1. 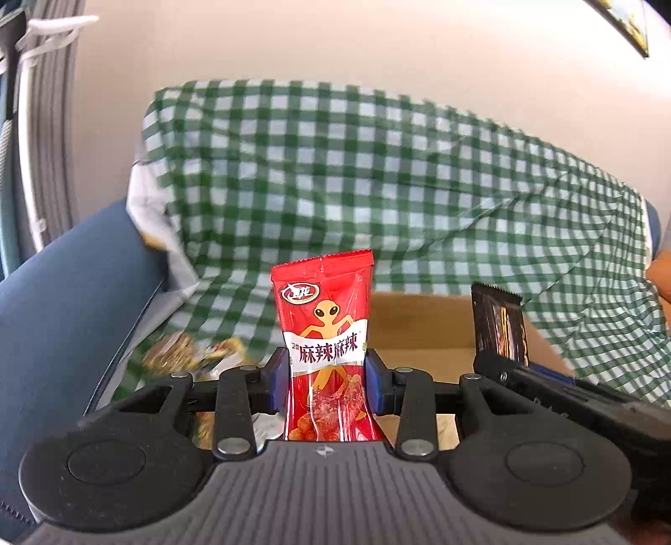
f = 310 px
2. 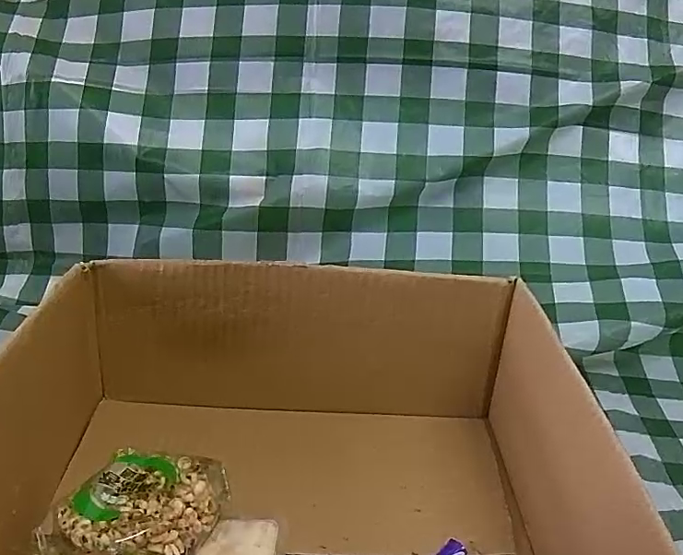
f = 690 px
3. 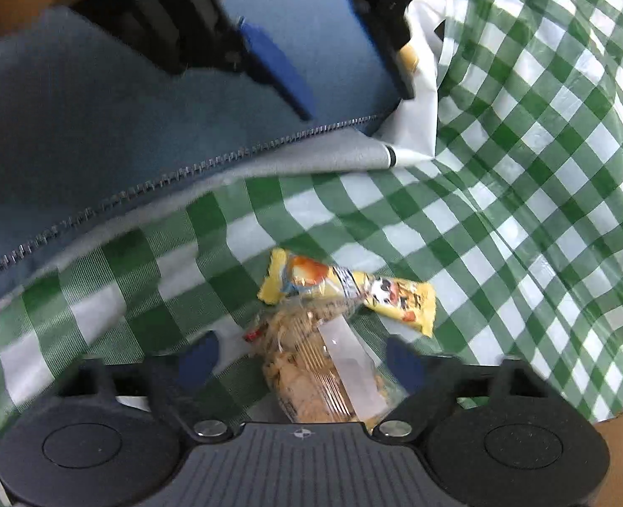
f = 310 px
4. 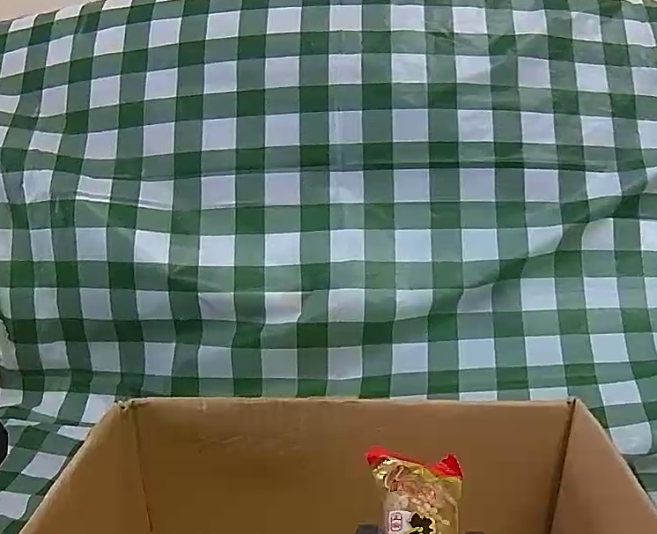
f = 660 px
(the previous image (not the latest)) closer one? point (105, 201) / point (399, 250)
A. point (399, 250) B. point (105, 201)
B
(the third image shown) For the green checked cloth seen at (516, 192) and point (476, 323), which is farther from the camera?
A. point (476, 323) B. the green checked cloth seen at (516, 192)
B
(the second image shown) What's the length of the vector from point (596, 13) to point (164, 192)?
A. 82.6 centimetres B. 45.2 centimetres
B
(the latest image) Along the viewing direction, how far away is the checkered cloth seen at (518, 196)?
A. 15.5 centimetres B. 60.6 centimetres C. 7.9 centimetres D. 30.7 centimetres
B
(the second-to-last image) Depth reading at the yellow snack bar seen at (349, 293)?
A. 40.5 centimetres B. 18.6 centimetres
B
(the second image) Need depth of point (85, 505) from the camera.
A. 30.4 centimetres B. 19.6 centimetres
A
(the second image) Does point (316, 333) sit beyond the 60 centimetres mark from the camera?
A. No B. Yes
A
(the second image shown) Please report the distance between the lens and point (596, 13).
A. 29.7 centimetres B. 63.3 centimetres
B
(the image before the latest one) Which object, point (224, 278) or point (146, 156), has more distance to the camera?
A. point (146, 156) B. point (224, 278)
B
